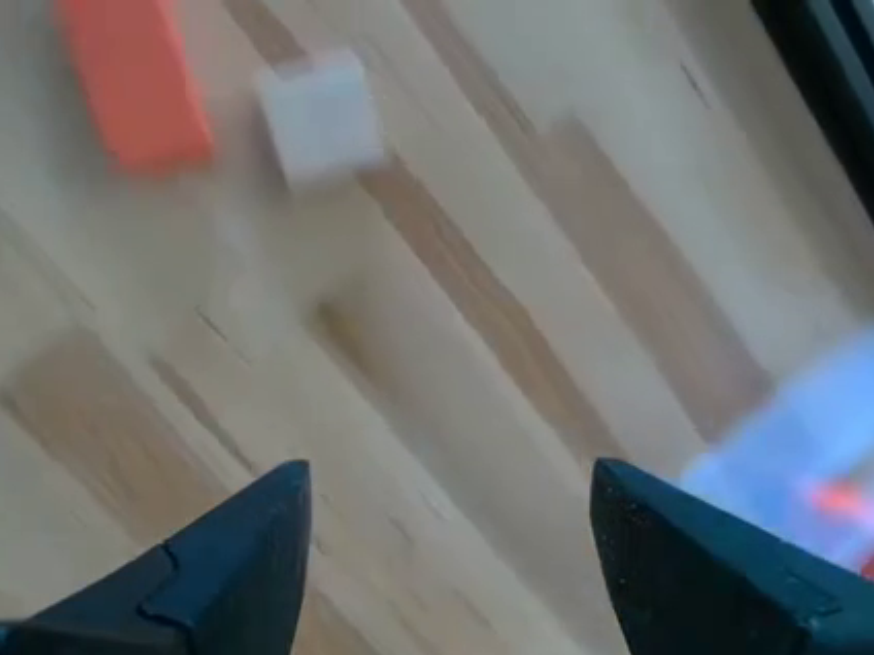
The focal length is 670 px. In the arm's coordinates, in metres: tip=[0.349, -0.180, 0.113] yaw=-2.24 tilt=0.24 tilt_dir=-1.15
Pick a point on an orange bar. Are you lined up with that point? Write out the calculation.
Orange bar: at (124, 40)
Going straight down, the gripper lands at: (387, 373)
Offset right in the image ~ -0.076 m
Offset up in the image ~ 0.098 m
Image right, in the arm's axes = (cos(yaw), sin(yaw)) = (cos(-2.24), sin(-2.24)) = (-0.620, -0.784)
Image up, in the arm's axes = (-sin(yaw), cos(yaw)) = (0.784, -0.620)
Move = offset right * image right + offset up * image up = -0.076 * (-0.620, -0.784) + 0.098 * (0.784, -0.620) = (0.124, -0.001) m
New position = tip + move = (0.349, -0.180) + (0.124, -0.001) = (0.473, -0.181) m
Length of the move = sqrt(0.124**2 + (-0.001)**2) = 0.124 m
Lined up (within 0.02 m)? 0.124 >= 0.02, so no
